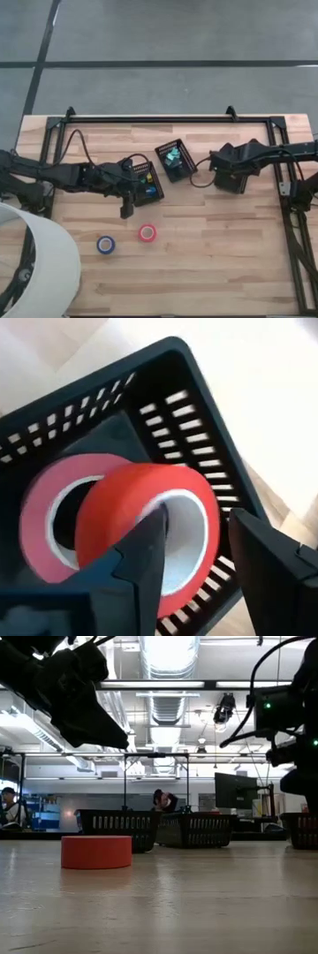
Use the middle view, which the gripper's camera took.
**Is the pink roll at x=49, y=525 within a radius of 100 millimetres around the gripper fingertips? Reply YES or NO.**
YES

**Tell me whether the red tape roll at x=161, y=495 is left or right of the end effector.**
left

